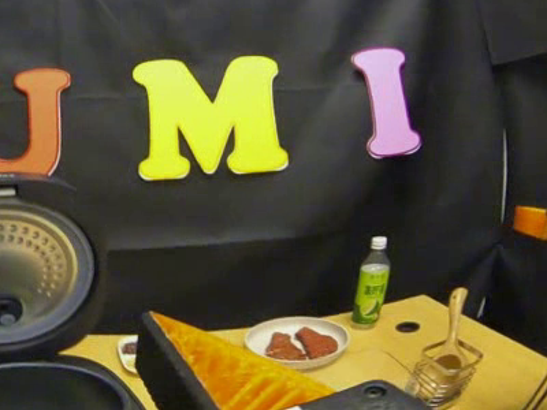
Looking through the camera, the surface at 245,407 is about 105 mm away.
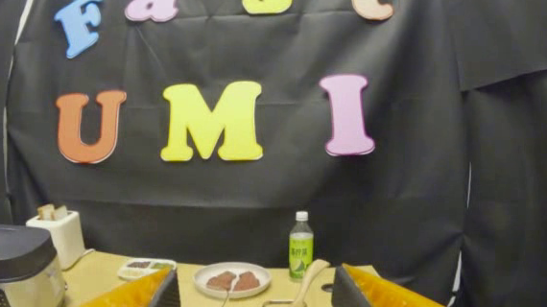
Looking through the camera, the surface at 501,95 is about 800 mm away.
